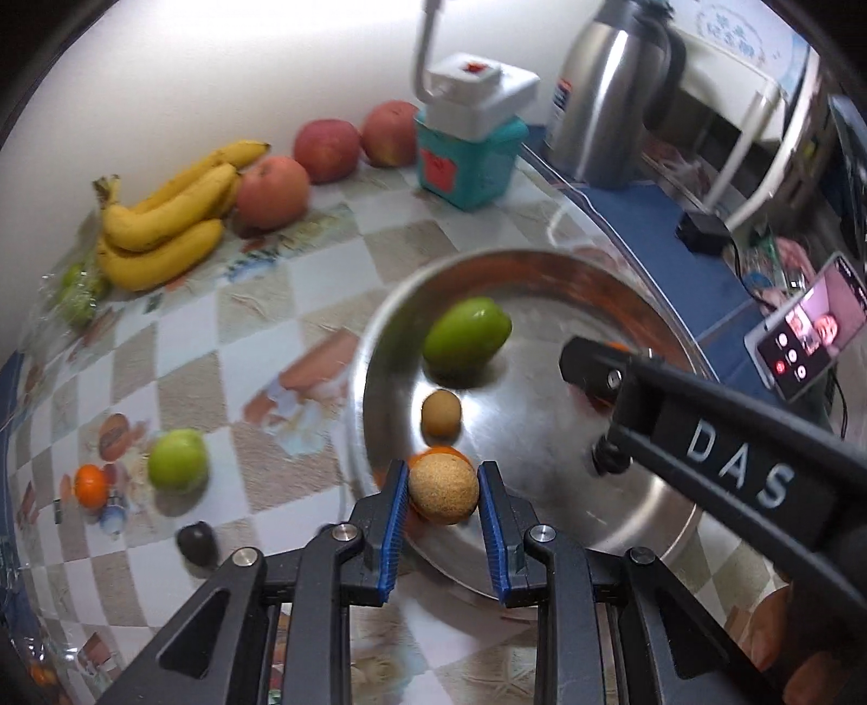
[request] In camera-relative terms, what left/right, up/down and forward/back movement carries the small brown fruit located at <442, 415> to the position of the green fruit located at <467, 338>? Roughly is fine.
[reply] Right 1 centimeter, up 4 centimeters and back 0 centimeters.
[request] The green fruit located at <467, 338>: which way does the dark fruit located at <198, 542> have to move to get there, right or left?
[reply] Right.
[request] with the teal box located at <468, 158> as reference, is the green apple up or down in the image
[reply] Down.
